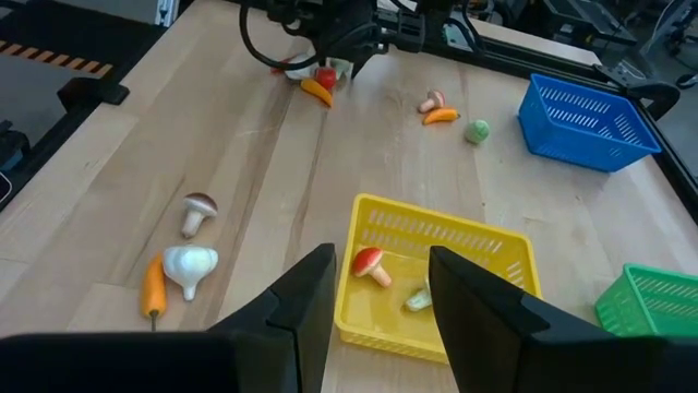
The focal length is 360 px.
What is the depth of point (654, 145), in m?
0.433
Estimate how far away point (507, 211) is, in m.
0.393
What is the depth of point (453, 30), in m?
0.593
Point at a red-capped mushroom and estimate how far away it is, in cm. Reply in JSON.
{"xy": [434, 103], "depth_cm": 46.5}
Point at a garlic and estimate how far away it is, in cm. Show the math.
Position in the image: (190, 262)
Edge pixels: (164, 250), (203, 277)
Apparent span = sqrt((203 - 164)^2 + (277 - 250)^2) = 47 px
True span: about 3.3 cm
Depth = focal length * true span / apparent span = 360 * 3.3 / 47 = 25.3 cm
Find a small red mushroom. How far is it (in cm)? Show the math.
Position in the image: (366, 261)
Edge pixels: (370, 276), (380, 250)
Apparent span = sqrt((380 - 370)^2 + (276 - 250)^2) = 28 px
True span: about 2.2 cm
Depth = focal length * true span / apparent span = 360 * 2.2 / 28 = 28.3 cm
